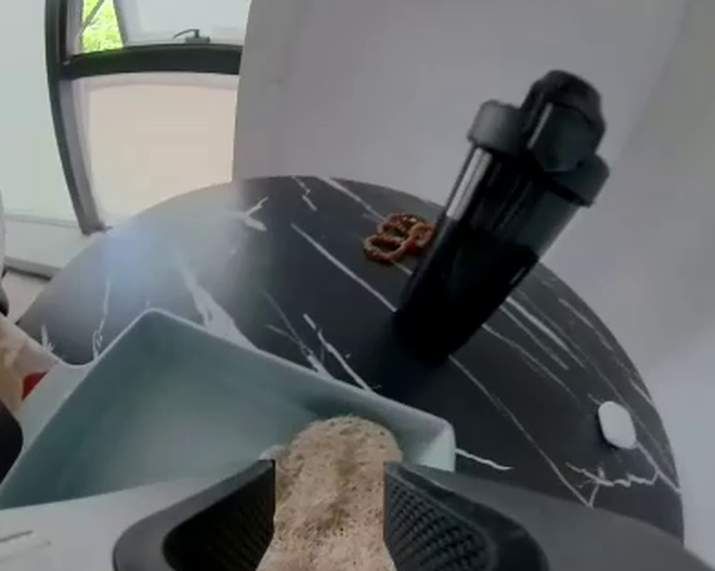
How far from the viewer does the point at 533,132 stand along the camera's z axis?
0.12 metres

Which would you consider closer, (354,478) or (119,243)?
(354,478)

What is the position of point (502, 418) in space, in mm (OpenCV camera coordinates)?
(124, 106, 201)

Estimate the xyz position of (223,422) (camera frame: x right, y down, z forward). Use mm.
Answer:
(-78, 78, 136)

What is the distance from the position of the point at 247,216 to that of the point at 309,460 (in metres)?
0.30

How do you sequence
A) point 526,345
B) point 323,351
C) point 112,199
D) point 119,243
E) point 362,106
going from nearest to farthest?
point 323,351
point 119,243
point 526,345
point 362,106
point 112,199

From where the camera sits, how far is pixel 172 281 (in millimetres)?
213

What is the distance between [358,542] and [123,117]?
1460 mm

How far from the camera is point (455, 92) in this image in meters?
0.60

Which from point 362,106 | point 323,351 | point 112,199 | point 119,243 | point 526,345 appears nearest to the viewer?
point 323,351

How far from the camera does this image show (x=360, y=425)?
125 mm

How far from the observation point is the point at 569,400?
0.790ft

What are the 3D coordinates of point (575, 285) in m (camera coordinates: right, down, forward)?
(0.619, -0.019, 0.693)

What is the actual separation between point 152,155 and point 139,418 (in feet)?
4.09

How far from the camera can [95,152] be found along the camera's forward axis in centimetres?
89.8

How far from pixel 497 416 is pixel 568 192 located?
0.17m

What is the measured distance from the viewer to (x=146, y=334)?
0.461ft

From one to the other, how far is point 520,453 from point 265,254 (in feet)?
0.97

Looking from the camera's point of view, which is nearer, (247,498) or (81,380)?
(247,498)

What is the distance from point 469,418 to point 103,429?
0.25m

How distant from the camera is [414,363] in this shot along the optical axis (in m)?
0.22

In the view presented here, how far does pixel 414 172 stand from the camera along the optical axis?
28.09 inches

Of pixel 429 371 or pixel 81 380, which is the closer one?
pixel 81 380
